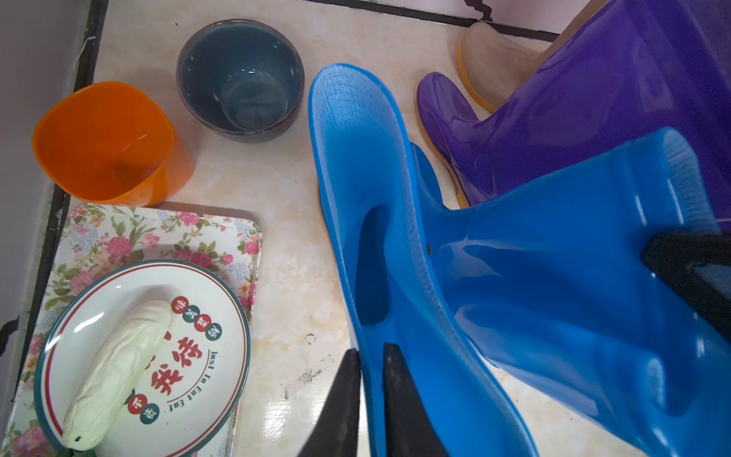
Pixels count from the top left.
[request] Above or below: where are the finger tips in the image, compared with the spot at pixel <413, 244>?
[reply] Below.
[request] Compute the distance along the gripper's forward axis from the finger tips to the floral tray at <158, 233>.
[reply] 212 mm.
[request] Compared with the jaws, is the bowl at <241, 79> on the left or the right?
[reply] Left.
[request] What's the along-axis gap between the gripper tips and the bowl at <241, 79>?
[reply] 326 mm.
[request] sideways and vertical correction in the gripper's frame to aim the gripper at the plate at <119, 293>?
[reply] 276 mm to the left, 109 mm down.
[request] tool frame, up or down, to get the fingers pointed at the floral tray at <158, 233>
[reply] Down.
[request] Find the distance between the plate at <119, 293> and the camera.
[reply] 283 mm.
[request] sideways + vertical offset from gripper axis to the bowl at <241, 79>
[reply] 171 mm to the left, 90 mm up.
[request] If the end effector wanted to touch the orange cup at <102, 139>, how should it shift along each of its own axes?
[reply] 308 mm to the left, 32 mm up, 241 mm forward.
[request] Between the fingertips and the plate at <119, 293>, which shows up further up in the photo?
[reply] The plate at <119, 293>.
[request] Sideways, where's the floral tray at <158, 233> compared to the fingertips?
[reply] 259 mm to the left.
